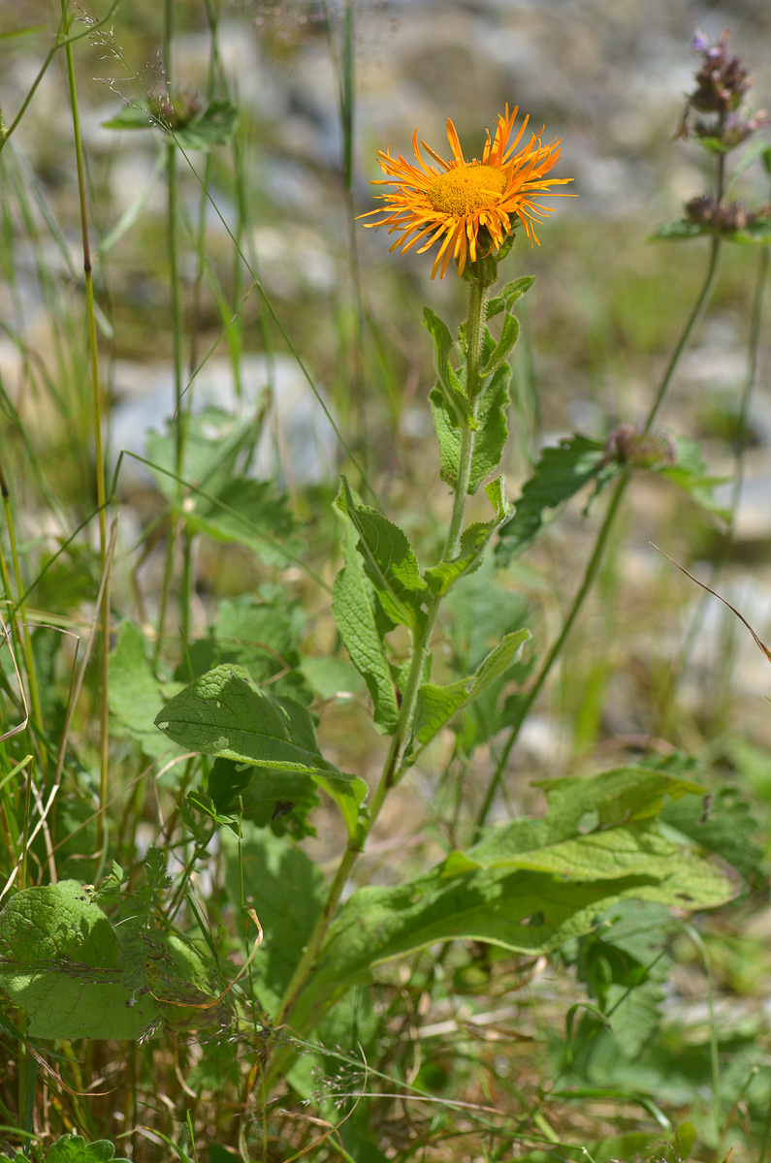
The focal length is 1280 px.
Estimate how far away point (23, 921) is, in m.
0.372
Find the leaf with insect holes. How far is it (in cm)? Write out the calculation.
Position in the image: (528, 883)
Opposite edges: (318, 959), (691, 785)
Apparent size = √((691 - 318)² + (959 - 785)²) = 412 px
Physical size ≈ 13.7 cm
Depth = focal length · physical size / apparent size = 1280 · 13.7 / 412 = 42.6 cm
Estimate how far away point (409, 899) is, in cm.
43.3
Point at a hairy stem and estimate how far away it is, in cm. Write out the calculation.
Position in the image: (409, 693)
Opposite edges: (275, 1071), (485, 286)
Apparent size = √((485 - 275)² + (1071 - 286)²) = 813 px
Physical size ≈ 25.0 cm
Depth = focal length · physical size / apparent size = 1280 · 25.0 / 813 = 39.4 cm
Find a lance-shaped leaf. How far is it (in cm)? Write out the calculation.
Position in the image: (255, 733)
Opposite edges: (180, 691), (365, 791)
Apparent size = √((365 - 180)² + (791 - 691)²) = 210 px
Physical size ≈ 6.0 cm
Depth = focal length · physical size / apparent size = 1280 · 6.0 / 210 = 36.6 cm
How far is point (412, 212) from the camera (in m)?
0.348
